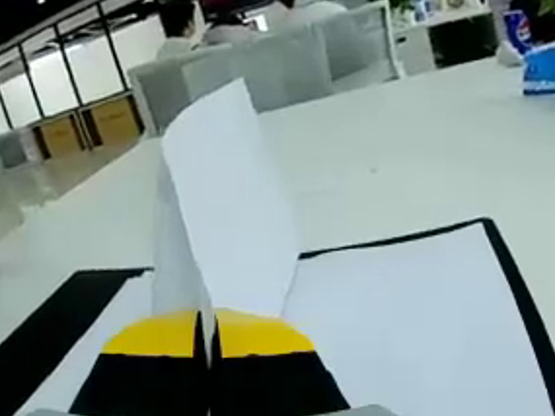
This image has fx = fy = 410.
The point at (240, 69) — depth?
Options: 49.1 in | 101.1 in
49.1 in
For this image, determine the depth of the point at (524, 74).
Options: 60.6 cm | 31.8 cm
60.6 cm
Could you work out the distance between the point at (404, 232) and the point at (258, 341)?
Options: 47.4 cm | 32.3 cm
32.3 cm
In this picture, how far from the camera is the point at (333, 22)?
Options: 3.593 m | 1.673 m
1.673 m
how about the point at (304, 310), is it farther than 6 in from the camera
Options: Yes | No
Yes
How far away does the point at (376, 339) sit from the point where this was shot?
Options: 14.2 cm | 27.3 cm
27.3 cm
